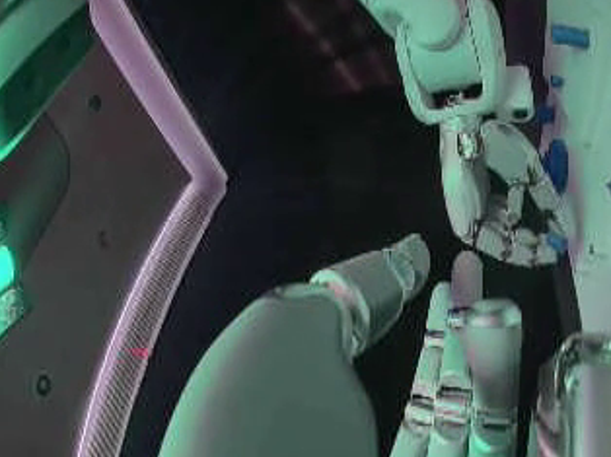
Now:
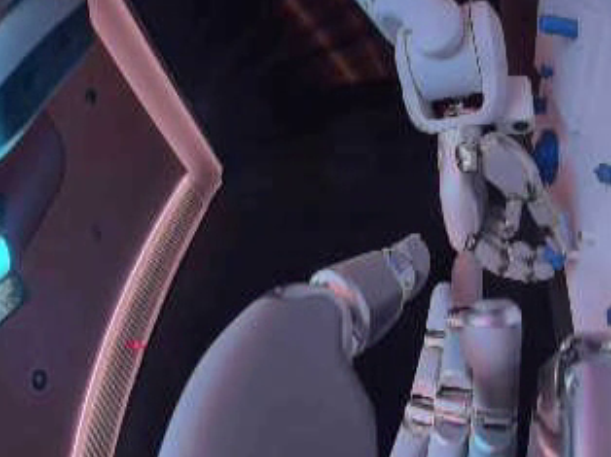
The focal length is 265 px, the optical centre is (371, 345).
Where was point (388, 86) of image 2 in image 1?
[391, 91]
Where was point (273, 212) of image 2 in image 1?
[278, 221]
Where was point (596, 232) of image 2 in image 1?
[608, 247]
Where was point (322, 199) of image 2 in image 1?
[327, 207]
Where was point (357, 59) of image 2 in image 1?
[360, 68]
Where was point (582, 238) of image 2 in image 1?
[594, 251]
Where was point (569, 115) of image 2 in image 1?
[580, 127]
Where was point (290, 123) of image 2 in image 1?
[295, 131]
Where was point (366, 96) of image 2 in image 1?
[371, 104]
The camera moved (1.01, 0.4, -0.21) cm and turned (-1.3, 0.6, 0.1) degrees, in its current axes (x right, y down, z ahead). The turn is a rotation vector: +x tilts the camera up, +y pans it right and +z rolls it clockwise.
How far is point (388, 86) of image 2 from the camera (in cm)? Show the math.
Same point in image 1: (391, 91)
Lens distortion: too large to triangulate
Depth by eye ≈ 109.8 cm
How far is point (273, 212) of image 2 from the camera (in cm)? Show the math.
Same point in image 1: (278, 221)
Lens distortion: too large to triangulate
Depth by eye ≈ 111.5 cm
